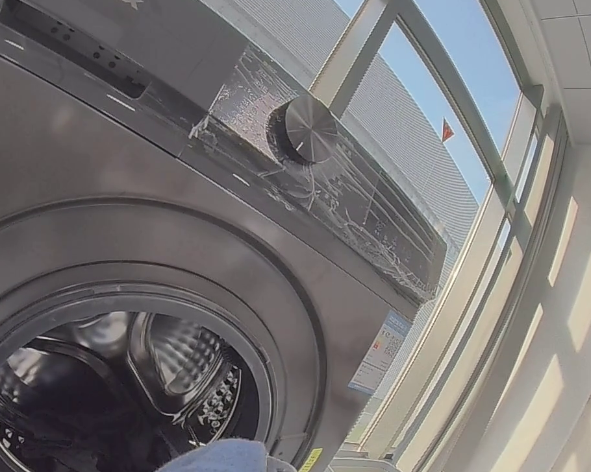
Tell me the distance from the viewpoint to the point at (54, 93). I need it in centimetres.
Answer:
18.7 centimetres or so.
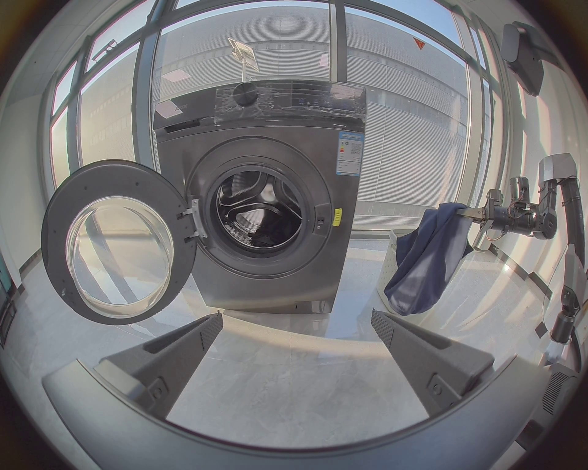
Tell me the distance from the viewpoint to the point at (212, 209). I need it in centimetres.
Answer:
46.8 centimetres or so.
